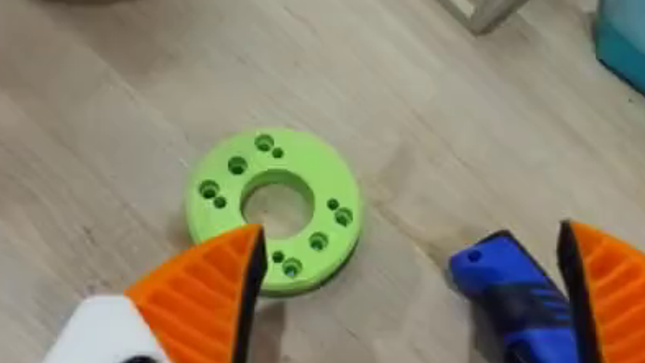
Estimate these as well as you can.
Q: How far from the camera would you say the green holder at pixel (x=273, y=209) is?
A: Relative to the camera, the green holder at pixel (x=273, y=209) sits at a depth of 332 mm.
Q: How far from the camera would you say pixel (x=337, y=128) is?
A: Relative to the camera, pixel (x=337, y=128) sits at a depth of 358 mm.
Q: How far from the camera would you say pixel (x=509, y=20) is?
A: Relative to the camera, pixel (x=509, y=20) sits at a depth of 407 mm.
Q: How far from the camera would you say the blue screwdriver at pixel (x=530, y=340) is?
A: Relative to the camera, the blue screwdriver at pixel (x=530, y=340) sits at a depth of 288 mm.
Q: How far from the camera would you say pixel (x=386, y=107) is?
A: Relative to the camera, pixel (x=386, y=107) sits at a depth of 368 mm.
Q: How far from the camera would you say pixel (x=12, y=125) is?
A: Relative to the camera, pixel (x=12, y=125) sits at a depth of 333 mm.
